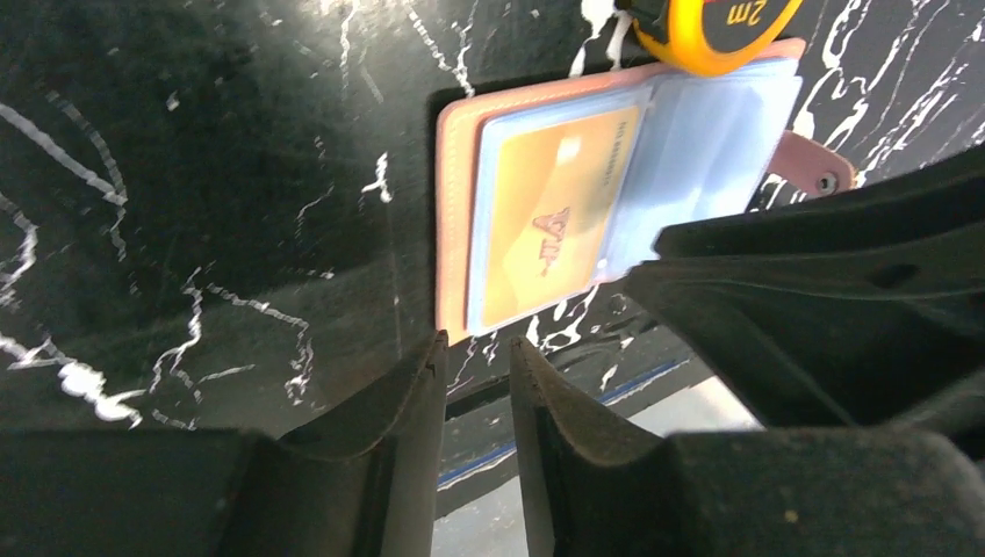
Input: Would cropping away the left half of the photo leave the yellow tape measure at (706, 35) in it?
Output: Yes
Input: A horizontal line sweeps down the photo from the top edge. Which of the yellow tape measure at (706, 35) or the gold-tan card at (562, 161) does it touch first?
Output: The yellow tape measure
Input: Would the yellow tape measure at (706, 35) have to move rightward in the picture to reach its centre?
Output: No
